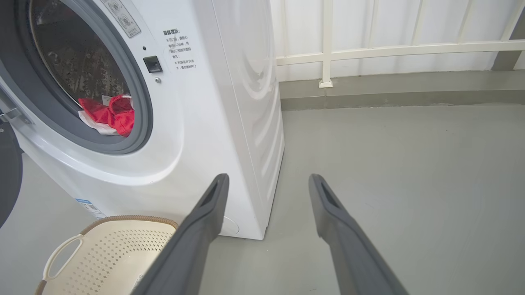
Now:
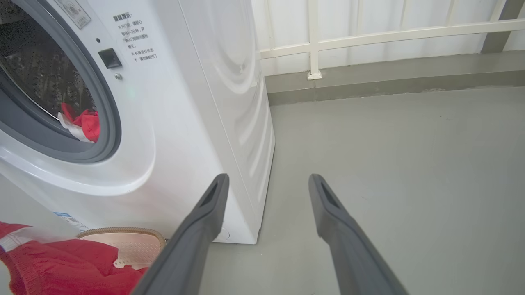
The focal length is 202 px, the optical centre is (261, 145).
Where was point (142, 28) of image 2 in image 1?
[186, 43]
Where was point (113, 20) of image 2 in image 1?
[163, 34]
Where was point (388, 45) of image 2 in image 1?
[399, 58]
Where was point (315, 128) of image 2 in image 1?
[323, 135]
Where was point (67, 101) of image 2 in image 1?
[99, 97]
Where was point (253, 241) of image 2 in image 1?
[261, 237]
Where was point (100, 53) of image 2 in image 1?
[144, 59]
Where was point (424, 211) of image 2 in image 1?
[425, 219]
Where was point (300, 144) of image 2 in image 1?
[308, 149]
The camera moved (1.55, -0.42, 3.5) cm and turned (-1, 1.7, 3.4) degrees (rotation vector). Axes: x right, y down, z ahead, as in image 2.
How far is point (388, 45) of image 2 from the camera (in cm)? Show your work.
Match in image 1: (399, 58)
Lens distortion: small
Corrected for the turn = (399, 58) rotated by (1, -1.7, -3.4) degrees = (386, 48)
Disparity in y = 48 − 45 = 3 px, too small to triangulate
Depth by eye ≈ 90.9 cm
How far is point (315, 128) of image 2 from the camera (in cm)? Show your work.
Match in image 1: (323, 135)
Lens distortion: small
Corrected for the turn = (323, 135) rotated by (1, -1.7, -3.4) degrees = (316, 128)
Disparity in x = 316 − 315 = 1 px, too small to triangulate
Depth by eye ≈ 78.3 cm
